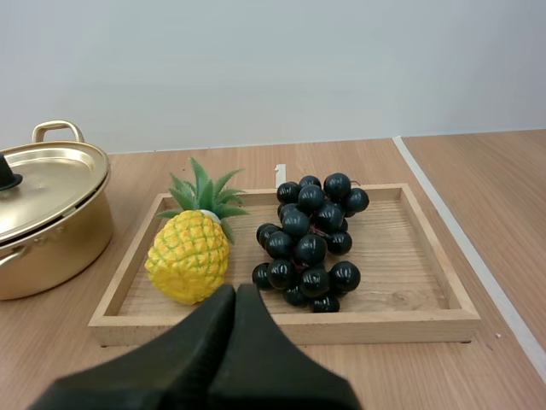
Which is closer to the camera if you compare pixel (7, 279) and pixel (341, 154)?
A: pixel (341, 154)
B: pixel (7, 279)
Answer:
B
Is the camera closer to pixel (470, 209) than to pixel (414, 94)?
A: No
B: Yes
Answer:
B
What's the range from the camera to pixel (99, 120)?
A: 46.5 cm
B: 12.3 cm
C: 90.4 cm
D: 23.9 cm
Answer:
A
Which one is less deep in the scene, pixel (263, 166) or pixel (325, 303)?
A: pixel (325, 303)
B: pixel (263, 166)
Answer:
A
